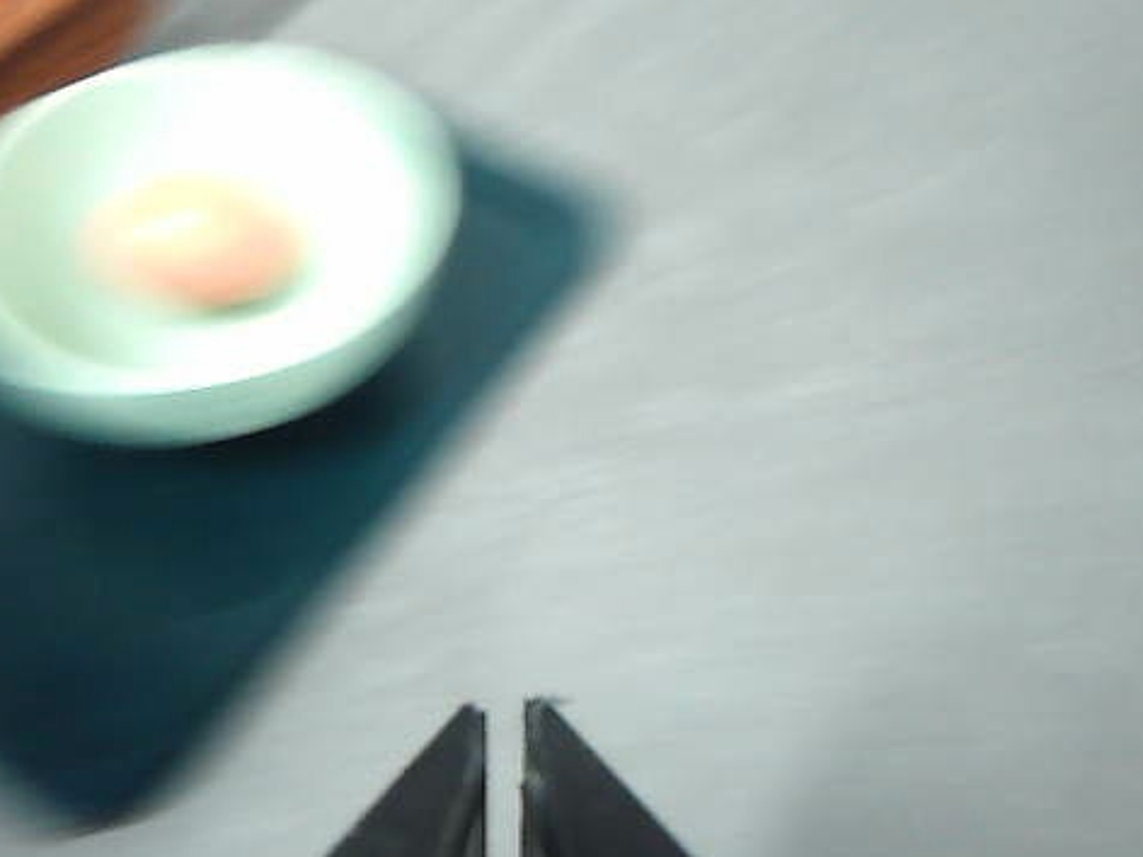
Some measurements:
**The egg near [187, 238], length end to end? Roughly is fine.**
7 centimeters

